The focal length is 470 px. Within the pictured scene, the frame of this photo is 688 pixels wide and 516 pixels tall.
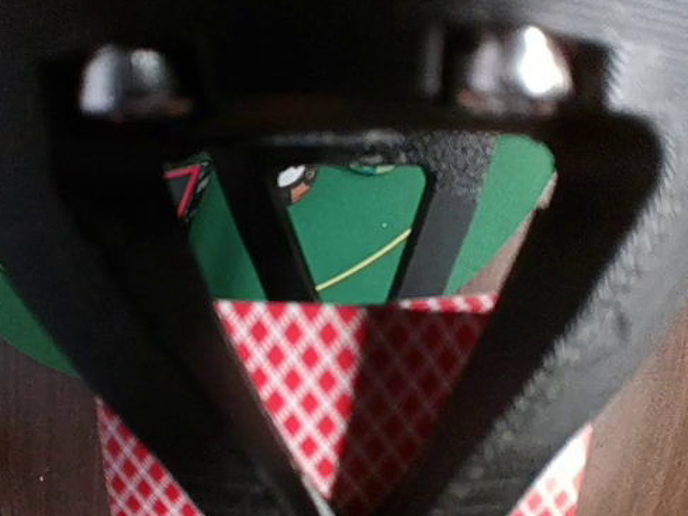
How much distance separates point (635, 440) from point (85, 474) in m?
0.313

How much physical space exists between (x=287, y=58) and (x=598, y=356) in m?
0.032

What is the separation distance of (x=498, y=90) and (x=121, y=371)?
0.035 m

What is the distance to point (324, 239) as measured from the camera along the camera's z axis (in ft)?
0.742

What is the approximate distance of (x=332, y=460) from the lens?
0.051 m

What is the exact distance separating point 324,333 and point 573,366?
28 millimetres

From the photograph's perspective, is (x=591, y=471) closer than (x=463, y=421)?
No

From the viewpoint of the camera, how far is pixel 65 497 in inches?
8.89

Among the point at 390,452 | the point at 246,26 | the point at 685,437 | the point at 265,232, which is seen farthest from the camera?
the point at 685,437

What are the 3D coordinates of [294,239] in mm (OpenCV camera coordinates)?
(-11, -4, 109)

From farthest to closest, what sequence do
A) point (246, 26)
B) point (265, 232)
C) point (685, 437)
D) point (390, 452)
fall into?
point (685, 437) > point (265, 232) > point (390, 452) > point (246, 26)

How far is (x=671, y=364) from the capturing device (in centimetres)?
21.5

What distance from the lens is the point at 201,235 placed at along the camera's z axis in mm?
229

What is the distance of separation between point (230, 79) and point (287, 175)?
0.193 meters

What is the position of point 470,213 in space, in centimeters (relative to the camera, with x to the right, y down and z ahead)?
(2.9, -1.0, 10.4)

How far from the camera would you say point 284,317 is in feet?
0.174

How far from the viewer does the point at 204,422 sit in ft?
0.117

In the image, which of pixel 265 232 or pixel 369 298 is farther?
pixel 369 298

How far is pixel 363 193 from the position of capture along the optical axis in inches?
8.92

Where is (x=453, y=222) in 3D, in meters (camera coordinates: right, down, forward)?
(0.025, -0.008, 0.105)

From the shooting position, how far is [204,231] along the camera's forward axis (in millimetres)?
229

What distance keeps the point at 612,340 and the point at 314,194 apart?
0.660 feet

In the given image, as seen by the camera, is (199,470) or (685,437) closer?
(199,470)
